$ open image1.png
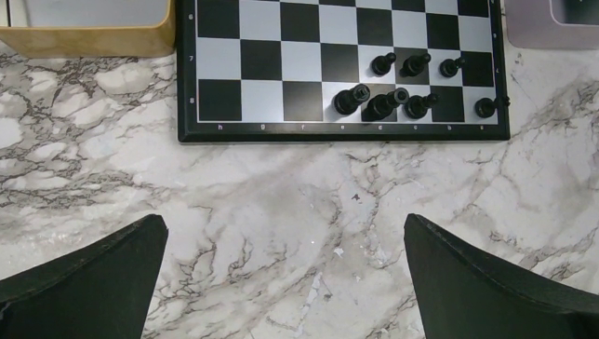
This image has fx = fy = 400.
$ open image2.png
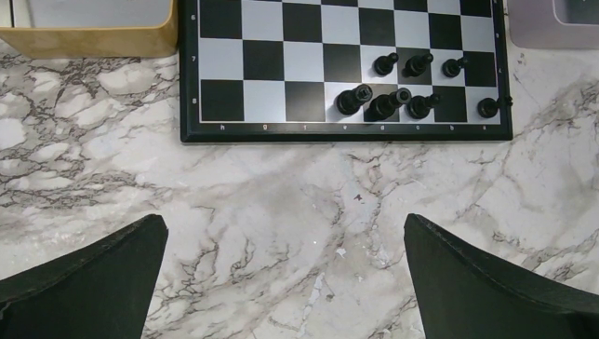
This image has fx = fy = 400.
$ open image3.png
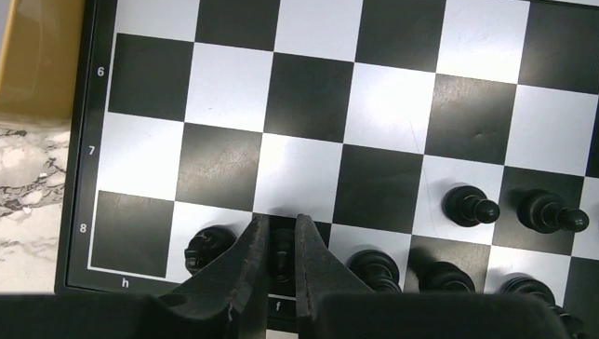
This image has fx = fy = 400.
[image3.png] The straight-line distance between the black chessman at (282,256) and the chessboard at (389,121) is 65 millimeters.
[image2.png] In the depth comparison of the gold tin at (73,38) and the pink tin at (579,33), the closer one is the gold tin.
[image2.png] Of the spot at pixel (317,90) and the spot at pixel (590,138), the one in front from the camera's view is the spot at pixel (317,90).
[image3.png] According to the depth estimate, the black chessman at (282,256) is 145 millimeters from the camera.
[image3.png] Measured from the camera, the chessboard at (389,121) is 156 millimeters away.
